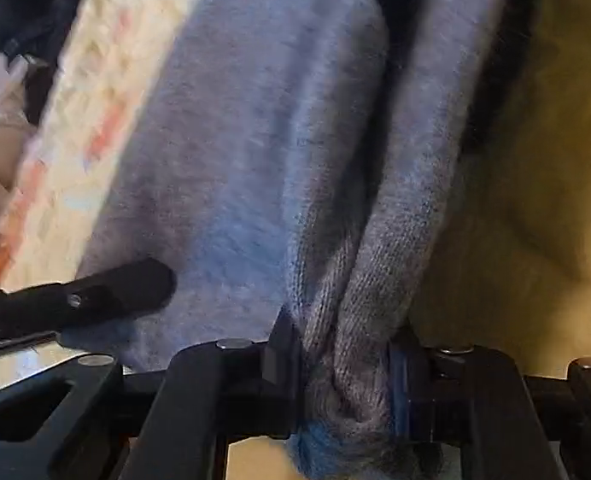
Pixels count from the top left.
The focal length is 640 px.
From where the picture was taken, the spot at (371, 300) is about 12 centimeters away.
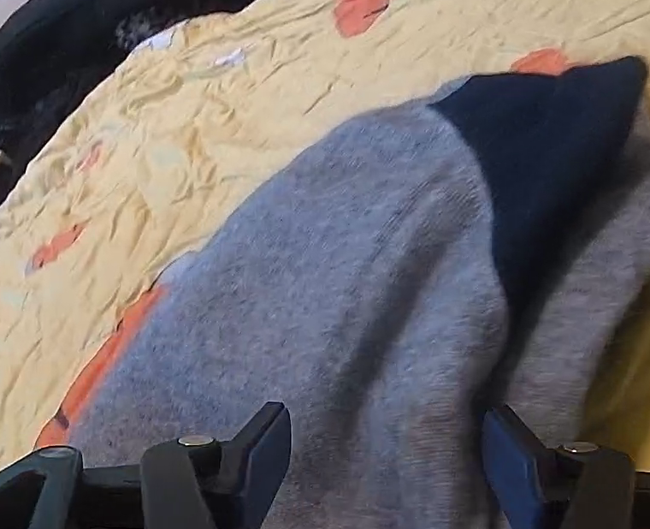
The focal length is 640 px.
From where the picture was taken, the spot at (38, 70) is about 102 centimeters away.
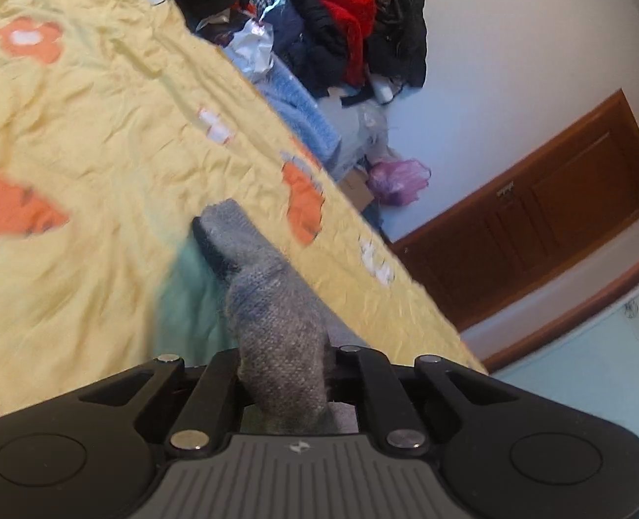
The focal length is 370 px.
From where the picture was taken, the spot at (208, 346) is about 25 centimeters away.
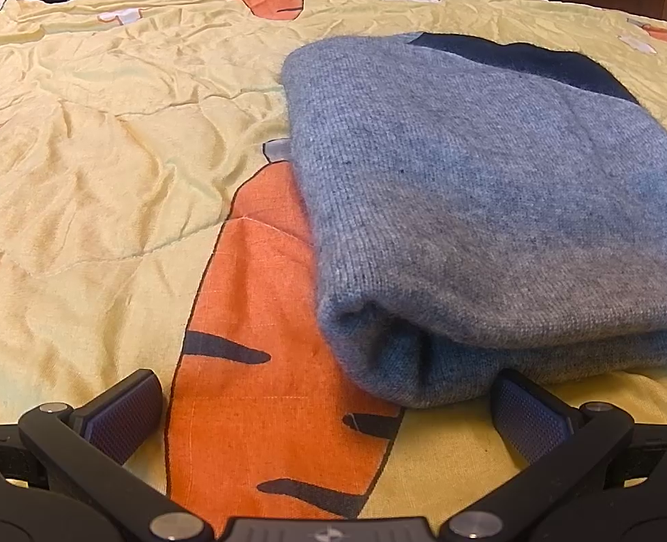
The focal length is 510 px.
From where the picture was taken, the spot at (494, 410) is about 14 centimeters away.
